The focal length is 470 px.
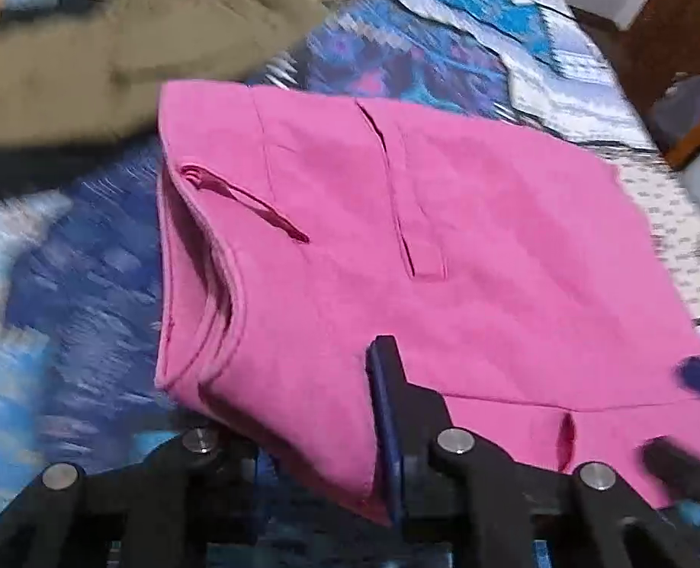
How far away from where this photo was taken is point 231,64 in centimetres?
30.8

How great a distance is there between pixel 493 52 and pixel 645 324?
29.5 cm

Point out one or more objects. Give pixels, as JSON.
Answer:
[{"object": "pink pants", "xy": [402, 276]}]

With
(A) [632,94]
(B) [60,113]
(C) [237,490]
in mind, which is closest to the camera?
(C) [237,490]

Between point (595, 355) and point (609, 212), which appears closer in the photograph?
point (595, 355)

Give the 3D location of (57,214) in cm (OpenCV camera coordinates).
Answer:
(-18.6, -4.1, 25.5)

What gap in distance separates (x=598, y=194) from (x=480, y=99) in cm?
13.6

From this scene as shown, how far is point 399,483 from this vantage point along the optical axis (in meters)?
0.08

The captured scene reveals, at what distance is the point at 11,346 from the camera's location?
0.20m

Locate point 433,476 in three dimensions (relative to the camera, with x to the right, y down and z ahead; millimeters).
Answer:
(15, 35, 78)

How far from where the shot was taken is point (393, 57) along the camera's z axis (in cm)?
32.4

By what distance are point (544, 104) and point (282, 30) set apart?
0.26 metres

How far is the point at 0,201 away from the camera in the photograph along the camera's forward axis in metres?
0.27

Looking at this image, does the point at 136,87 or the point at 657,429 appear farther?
the point at 136,87

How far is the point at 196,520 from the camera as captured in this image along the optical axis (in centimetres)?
6.8

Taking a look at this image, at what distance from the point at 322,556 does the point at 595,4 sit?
2584 mm

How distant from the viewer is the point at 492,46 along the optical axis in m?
0.40

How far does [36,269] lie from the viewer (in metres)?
0.22
